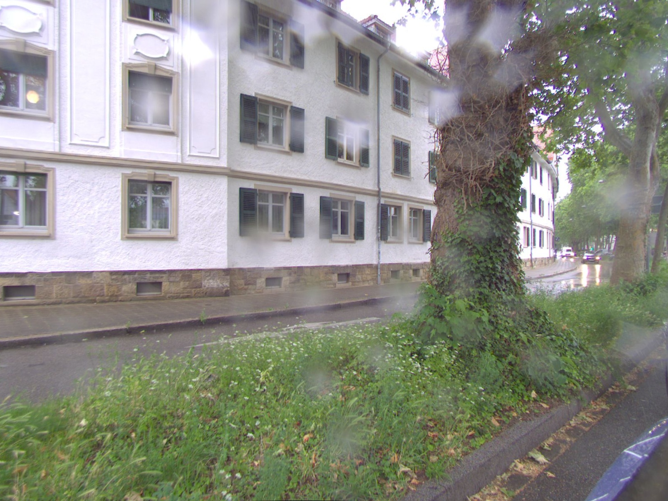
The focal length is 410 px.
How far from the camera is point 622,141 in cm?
1199

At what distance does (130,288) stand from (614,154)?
18638mm

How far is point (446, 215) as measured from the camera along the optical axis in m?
5.10

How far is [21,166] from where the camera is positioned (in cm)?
1002

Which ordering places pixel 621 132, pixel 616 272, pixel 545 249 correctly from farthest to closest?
pixel 545 249 > pixel 621 132 > pixel 616 272

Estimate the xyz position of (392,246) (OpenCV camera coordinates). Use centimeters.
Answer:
(258, -15, 1872)

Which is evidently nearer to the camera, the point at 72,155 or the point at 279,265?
the point at 72,155

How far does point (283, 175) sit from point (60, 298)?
7.56 metres

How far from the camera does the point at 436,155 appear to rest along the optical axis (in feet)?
17.0

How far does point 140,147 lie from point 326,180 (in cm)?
662

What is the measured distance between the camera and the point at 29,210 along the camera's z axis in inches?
418

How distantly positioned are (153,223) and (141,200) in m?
0.72

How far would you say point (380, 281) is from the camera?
17.8m

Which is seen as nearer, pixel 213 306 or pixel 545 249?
pixel 213 306

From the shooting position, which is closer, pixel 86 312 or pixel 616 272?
pixel 86 312

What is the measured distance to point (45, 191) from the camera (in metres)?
10.6

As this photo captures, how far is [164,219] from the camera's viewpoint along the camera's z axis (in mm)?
12207

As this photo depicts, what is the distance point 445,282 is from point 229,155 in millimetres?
9808

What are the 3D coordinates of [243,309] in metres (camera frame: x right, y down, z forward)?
(-2.27, 1.41, 10.17)

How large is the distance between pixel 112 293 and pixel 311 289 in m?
6.56

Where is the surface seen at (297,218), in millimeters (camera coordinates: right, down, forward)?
(-1313, -1099, 14601)

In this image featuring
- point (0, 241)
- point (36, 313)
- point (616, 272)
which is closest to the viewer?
point (36, 313)

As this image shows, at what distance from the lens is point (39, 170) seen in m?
10.2
